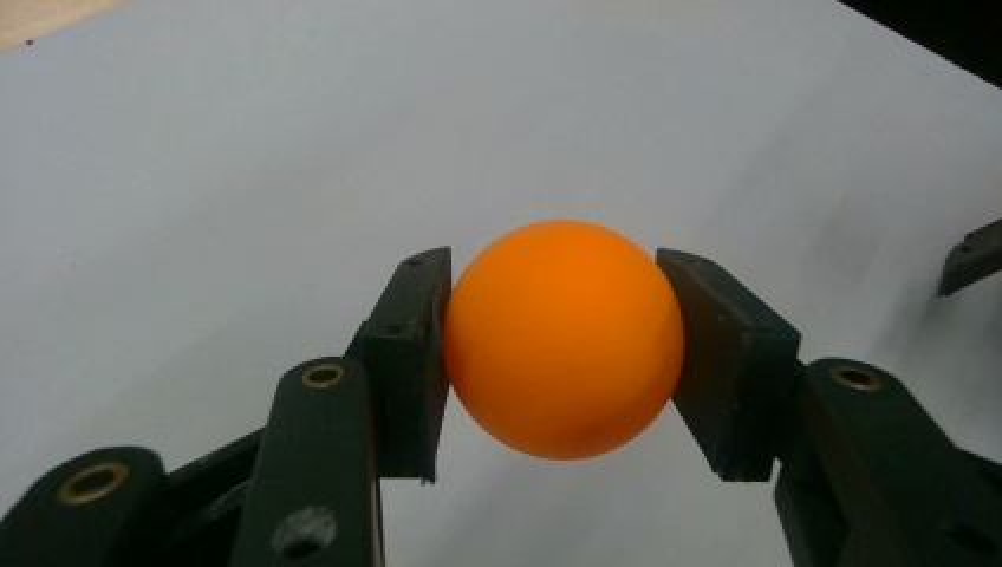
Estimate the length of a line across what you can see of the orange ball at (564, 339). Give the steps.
True size ≈ 3.9 cm
Opposite edges: (445, 339), (681, 339)
Apparent size = 681 - 445 = 236 px
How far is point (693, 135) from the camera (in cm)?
27.1
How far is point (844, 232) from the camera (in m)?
0.254
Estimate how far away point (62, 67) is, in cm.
23.0
